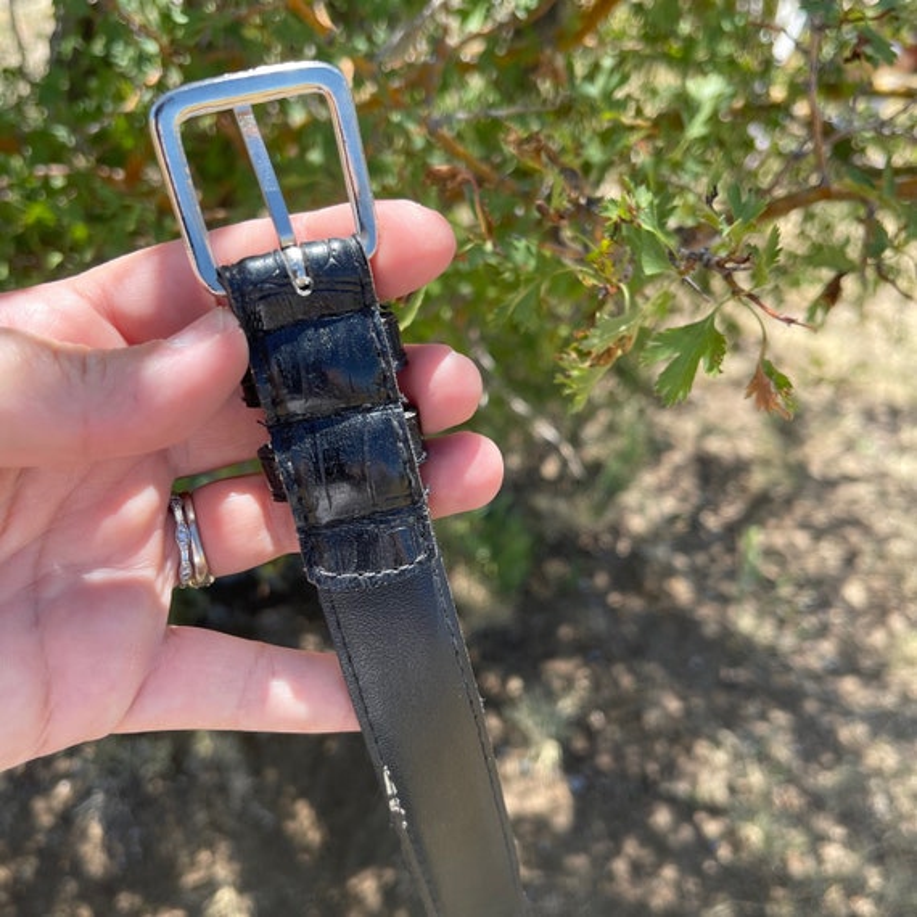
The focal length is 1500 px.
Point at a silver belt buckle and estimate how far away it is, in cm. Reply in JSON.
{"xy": [259, 156], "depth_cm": 28.5}
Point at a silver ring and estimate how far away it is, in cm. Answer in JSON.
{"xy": [189, 544], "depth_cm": 35.1}
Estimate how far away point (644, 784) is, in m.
0.454
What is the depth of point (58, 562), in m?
0.342
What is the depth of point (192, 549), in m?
0.352
